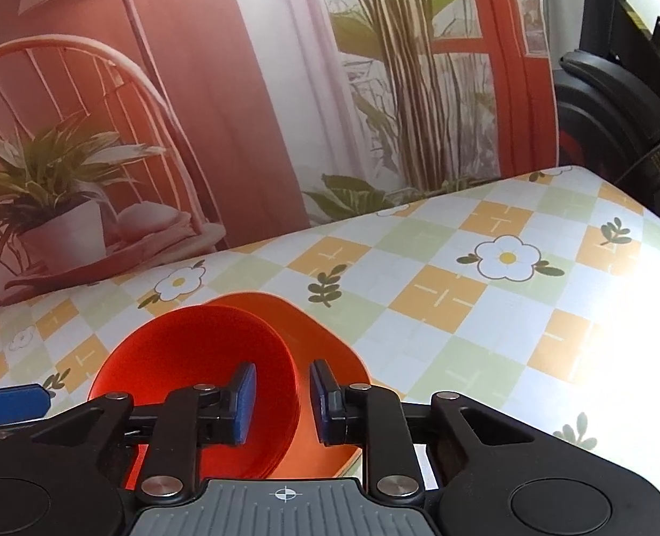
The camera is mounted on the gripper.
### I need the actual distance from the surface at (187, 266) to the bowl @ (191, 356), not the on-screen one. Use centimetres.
roughly 25.2 cm

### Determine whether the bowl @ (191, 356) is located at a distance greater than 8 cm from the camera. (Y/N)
Y

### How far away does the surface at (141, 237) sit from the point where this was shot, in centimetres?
roughly 51.3 cm

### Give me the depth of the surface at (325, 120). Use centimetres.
roughly 47.3 cm

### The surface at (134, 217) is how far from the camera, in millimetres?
roughly 496 mm

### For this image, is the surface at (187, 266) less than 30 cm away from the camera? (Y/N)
N

